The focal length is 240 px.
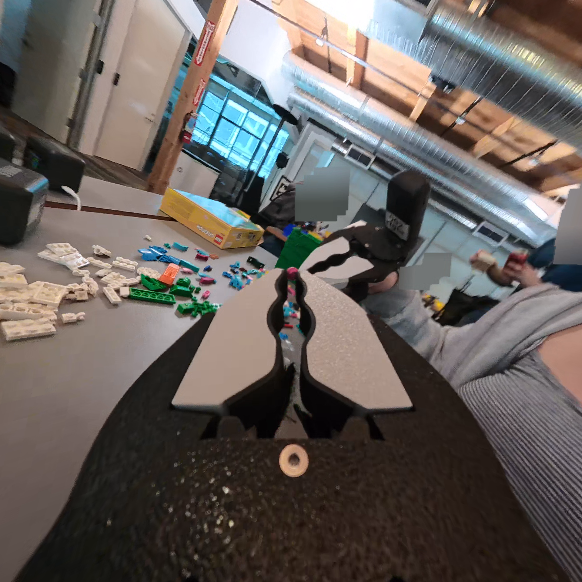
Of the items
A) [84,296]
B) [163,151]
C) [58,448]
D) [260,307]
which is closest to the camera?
[260,307]

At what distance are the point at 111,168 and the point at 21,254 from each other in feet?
14.677

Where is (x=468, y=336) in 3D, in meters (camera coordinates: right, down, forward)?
(0.267, 0.068, 0.368)

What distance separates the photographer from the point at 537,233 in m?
4.319

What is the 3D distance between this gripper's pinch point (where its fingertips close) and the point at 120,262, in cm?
27.1

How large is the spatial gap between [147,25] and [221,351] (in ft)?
17.496

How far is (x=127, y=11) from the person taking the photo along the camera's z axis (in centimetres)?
308.8

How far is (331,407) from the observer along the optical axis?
0.069 meters

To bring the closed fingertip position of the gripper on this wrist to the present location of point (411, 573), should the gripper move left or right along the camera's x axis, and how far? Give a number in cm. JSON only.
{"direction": "right", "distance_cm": 1.8}

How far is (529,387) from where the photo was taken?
26.3cm

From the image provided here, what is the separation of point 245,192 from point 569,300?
1963mm

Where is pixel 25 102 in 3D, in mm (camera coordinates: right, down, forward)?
(-3625, -2568, 3328)

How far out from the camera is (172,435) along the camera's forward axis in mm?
57

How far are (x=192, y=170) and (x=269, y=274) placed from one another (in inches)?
190.14

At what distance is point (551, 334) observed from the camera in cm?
28.7

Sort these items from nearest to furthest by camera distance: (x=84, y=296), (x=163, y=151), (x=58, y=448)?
(x=58, y=448) → (x=84, y=296) → (x=163, y=151)

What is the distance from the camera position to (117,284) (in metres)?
0.262

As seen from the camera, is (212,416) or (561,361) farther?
(561,361)

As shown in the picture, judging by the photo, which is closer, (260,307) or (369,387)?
(369,387)

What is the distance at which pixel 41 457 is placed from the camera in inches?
4.85

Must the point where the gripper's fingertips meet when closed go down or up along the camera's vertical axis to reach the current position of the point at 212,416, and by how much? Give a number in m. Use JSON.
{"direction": "down", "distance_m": 0.041}

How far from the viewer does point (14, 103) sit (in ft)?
11.001

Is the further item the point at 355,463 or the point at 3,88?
the point at 3,88

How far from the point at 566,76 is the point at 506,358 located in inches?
116.43

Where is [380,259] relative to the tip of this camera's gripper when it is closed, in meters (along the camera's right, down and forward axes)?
(0.111, -0.029, 0.157)

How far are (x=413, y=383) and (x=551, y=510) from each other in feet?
0.855

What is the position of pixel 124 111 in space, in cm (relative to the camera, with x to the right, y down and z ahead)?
(-256.2, -275.3, 374.9)
